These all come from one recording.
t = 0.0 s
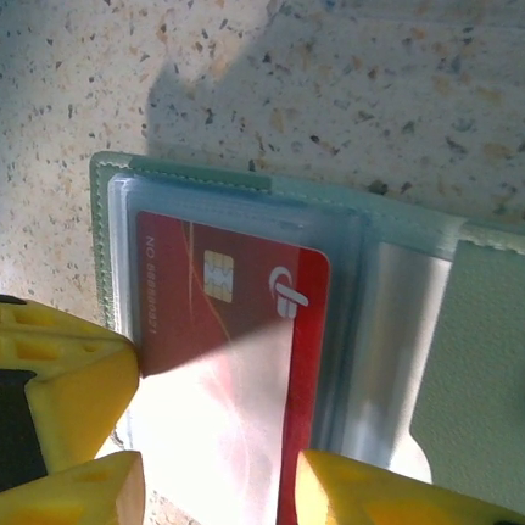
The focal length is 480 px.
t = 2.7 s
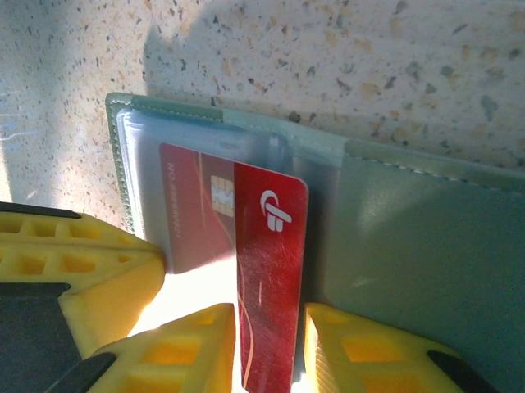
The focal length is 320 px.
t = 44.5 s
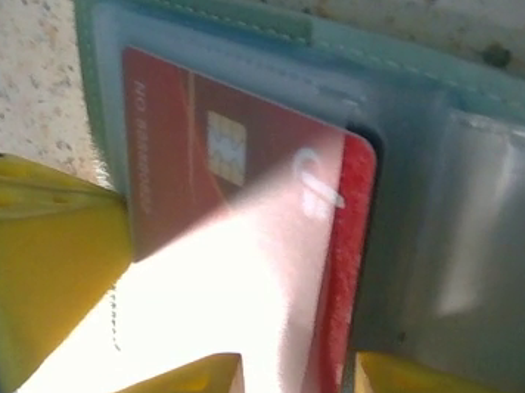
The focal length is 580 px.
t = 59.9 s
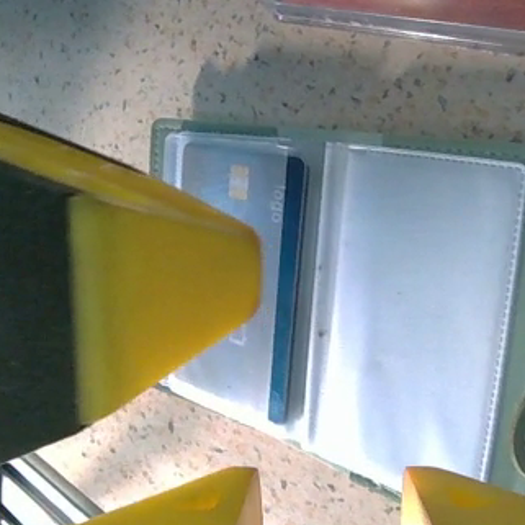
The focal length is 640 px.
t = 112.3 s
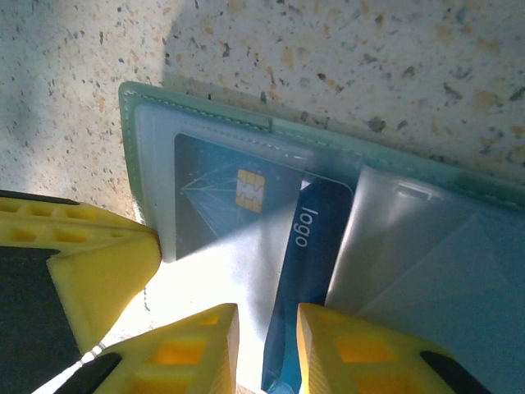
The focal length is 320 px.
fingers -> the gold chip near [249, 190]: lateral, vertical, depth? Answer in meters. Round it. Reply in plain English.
Move the gripper 0.01 meters to the left, 0.04 meters up and 0.01 meters forward.
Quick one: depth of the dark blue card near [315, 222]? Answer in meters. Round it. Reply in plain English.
Its depth is about 0.08 meters.
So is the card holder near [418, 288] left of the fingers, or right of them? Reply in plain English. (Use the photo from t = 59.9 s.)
Right!
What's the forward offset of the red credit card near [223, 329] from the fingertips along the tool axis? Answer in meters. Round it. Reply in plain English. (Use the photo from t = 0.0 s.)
Around 0.03 meters to go.
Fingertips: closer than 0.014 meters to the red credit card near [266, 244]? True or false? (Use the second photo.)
False.
